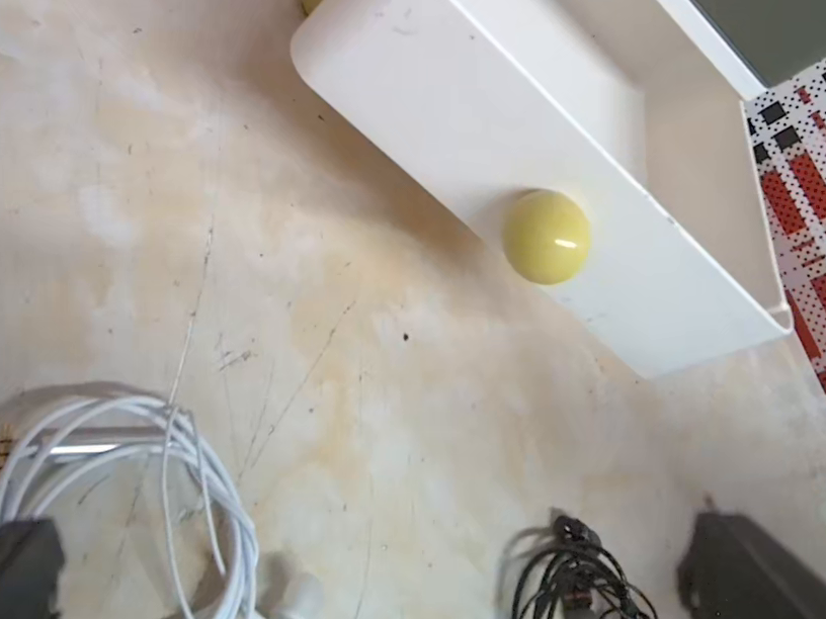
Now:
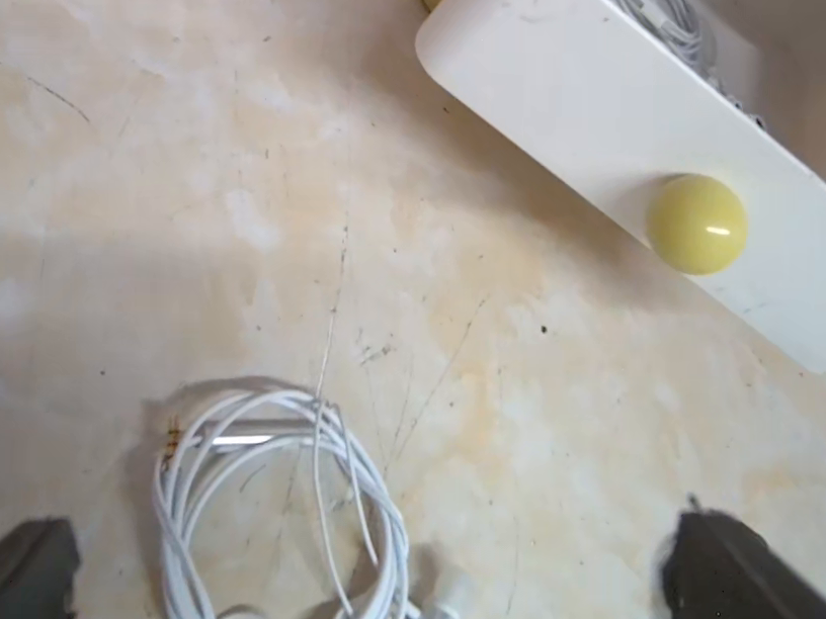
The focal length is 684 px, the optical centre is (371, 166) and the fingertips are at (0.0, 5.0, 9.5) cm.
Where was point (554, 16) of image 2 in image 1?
[424, 30]
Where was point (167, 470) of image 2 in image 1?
out of view
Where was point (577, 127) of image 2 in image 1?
[444, 140]
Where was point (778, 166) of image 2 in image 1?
[620, 186]
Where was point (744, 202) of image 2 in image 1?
[589, 218]
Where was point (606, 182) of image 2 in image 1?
[469, 194]
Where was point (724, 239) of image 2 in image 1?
[570, 251]
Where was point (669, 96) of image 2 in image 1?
[526, 115]
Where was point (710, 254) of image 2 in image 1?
[558, 265]
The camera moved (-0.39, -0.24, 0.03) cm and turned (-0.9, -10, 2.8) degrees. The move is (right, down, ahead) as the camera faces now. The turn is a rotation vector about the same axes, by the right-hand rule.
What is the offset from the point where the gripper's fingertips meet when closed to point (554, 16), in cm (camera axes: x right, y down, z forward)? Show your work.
In image 1: (424, 30)
Lens distortion: small
Corrected for the turn = (424, 30) rotated by (0.9, 10, -2.8) degrees = (540, 9)
Shift in x = 540 - 554 = -14 px
Pixels from centre = 540 - 371 = 169 px
Depth = (focal length · move right - pixels from centre · move ahead) / shift = (684 · (-0.39) - 169 · 0.03) / (-14) = (-266.76 - 5.07) / (-14) = -271.83 / (-14) = 19.4 cm
Right of the camera ≈ 5.2 cm
Down from the camera ≈ -4.0 cm
From the fingertips = (right, down, depth) - fingertips = (5.2, -4.0, 19.4) - (0.0, 5.0, 9.5) = (5.2, -9.0, 9.9) cm
Would closing now pinch that exact spot? no
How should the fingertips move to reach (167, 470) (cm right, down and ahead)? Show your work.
In image 1: out of view, so can't triangulate
Depth by eye ≈ 18.8 cm
Right of the camera ≈ -5.6 cm
Down from the camera ≈ 7.8 cm
From the fingertips = (right, down, depth) - fingertips = (-5.6, 7.8, 18.8) - (0.0, 5.0, 9.5) = (-5.6, 2.8, 9.3) cm
Would closing now pinch that exact spot? no
